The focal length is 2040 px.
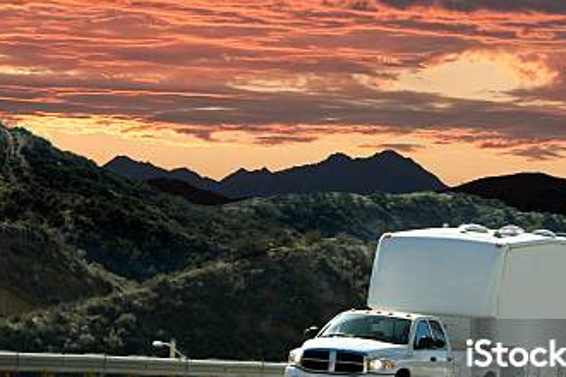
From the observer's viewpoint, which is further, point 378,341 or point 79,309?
point 79,309

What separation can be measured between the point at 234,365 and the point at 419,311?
11.7m

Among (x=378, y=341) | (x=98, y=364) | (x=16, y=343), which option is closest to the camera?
(x=378, y=341)

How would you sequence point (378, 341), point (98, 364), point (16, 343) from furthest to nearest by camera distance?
point (16, 343), point (98, 364), point (378, 341)

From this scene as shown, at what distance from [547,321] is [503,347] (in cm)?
103

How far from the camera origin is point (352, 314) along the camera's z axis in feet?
106

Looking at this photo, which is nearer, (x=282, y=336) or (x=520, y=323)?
(x=520, y=323)

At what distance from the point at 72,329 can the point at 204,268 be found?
10.1 metres

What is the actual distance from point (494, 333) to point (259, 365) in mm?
12920

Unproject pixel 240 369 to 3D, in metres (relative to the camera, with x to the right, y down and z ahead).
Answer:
(-0.92, 3.95, 44.36)

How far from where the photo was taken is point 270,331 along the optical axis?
7487 centimetres

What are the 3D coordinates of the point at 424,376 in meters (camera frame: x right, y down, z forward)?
(2.20, 2.92, 31.59)

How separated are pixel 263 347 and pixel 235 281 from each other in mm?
4160

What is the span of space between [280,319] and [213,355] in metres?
4.87

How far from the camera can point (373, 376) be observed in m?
31.1

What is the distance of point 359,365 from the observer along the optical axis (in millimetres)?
31096

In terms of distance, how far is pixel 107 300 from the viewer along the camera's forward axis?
246 feet

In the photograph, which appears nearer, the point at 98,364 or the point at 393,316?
the point at 393,316

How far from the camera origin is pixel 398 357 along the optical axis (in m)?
31.2

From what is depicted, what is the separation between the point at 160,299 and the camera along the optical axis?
74291 mm

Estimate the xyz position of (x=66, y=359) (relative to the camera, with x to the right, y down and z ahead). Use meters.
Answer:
(-4.32, 3.40, 40.61)

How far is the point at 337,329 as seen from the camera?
32.2m

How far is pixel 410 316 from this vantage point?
105 ft
